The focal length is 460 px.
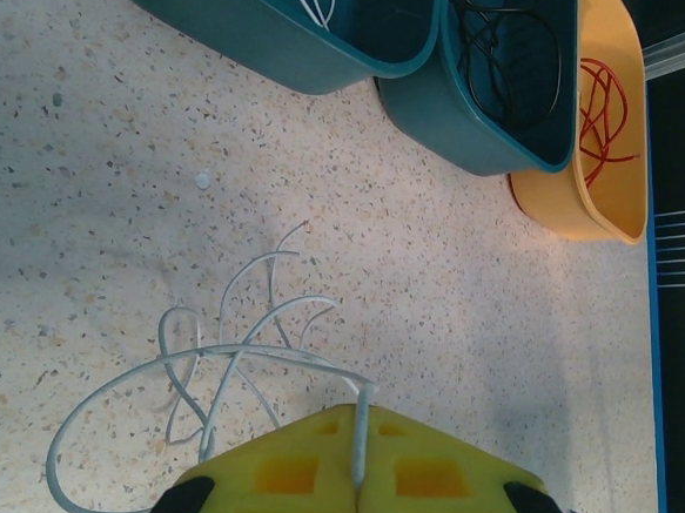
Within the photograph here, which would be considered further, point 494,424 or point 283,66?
point 494,424

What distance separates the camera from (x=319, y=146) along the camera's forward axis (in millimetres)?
264

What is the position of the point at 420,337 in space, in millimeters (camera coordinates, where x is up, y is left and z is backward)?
(-54, -52, -304)

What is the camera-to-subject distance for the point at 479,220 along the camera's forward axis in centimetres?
36.4

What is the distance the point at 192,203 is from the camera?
212mm

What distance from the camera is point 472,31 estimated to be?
1.228 ft

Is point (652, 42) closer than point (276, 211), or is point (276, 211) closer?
point (276, 211)

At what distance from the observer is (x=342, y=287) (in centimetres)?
26.5

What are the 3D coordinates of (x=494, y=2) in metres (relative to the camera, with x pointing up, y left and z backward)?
(0.222, -0.133, -0.398)

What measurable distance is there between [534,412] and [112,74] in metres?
0.393

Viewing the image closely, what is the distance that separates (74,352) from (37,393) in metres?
0.018

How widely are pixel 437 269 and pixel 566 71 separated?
0.191 m

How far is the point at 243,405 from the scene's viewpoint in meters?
0.218

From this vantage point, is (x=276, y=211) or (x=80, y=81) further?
(x=276, y=211)

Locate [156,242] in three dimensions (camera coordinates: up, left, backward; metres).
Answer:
(0.006, 0.081, -0.200)

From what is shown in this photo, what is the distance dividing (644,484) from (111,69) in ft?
2.265

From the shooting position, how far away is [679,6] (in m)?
0.633

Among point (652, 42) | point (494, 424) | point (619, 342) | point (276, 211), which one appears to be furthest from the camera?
point (652, 42)

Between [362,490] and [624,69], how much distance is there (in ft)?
1.848

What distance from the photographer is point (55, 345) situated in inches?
6.77

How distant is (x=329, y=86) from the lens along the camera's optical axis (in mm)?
237

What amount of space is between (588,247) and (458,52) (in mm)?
273

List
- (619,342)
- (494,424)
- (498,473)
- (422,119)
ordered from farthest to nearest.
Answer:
(619,342) > (494,424) > (422,119) > (498,473)
